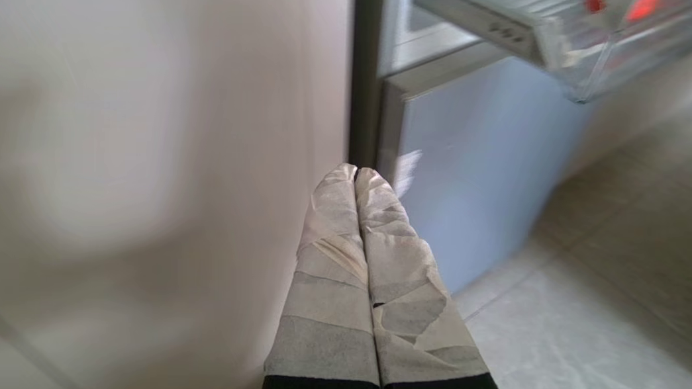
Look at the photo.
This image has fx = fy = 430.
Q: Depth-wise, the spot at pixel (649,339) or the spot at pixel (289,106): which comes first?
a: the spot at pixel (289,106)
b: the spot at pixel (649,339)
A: a
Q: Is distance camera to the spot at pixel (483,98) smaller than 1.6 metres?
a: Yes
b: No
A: a
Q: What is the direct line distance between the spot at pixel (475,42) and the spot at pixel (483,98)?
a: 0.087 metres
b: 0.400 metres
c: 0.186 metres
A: a
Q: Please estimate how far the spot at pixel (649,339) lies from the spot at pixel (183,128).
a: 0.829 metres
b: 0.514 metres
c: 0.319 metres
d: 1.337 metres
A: d
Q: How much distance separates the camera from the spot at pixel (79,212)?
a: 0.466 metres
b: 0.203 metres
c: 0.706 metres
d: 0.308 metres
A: a
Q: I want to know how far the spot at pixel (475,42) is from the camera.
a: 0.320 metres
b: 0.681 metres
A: b
